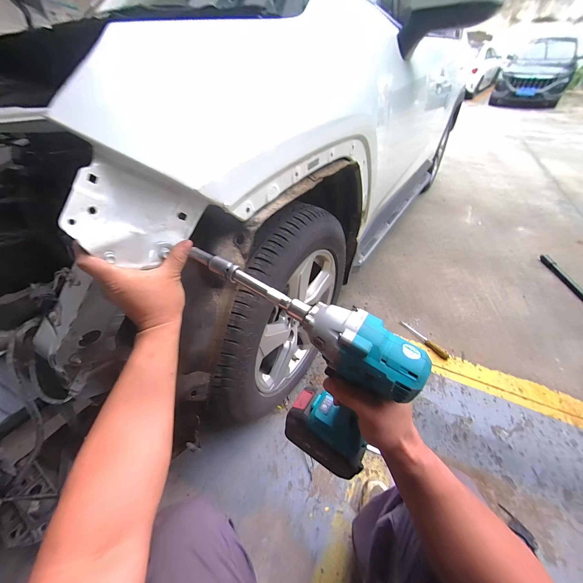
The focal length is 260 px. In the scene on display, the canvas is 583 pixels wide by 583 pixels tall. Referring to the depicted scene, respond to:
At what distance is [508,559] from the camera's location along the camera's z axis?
25.1 centimetres

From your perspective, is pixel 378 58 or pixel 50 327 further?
pixel 378 58

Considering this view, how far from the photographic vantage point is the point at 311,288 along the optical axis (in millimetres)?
900

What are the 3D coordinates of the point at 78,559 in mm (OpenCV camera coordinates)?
(-170, 214, 203)

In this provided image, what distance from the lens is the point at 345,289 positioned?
147.0 centimetres

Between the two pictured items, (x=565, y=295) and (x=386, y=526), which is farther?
(x=565, y=295)

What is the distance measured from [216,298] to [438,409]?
3.222ft

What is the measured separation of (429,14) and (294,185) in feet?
2.728

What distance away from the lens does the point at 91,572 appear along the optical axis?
0.200 meters

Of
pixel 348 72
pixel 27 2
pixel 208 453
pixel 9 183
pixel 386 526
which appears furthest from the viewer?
pixel 27 2

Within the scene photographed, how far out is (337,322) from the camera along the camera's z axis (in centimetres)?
25.9

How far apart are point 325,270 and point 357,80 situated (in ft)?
2.328

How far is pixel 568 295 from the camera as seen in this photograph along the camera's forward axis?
148.9 cm

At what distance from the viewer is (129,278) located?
30.8 centimetres

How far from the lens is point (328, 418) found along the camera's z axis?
0.344 m

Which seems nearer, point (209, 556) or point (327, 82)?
point (209, 556)

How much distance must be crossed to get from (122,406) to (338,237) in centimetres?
69.8

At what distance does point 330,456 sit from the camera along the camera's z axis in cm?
36.0

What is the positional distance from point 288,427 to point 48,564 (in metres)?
0.263

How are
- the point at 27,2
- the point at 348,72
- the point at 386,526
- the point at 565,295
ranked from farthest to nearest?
the point at 565,295
the point at 27,2
the point at 348,72
the point at 386,526

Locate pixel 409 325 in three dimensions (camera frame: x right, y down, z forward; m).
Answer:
(0.598, 0.171, 1.295)

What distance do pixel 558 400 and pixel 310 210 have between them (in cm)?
129.1

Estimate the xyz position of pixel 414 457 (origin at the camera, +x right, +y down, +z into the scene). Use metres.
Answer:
(0.129, 0.174, 0.268)
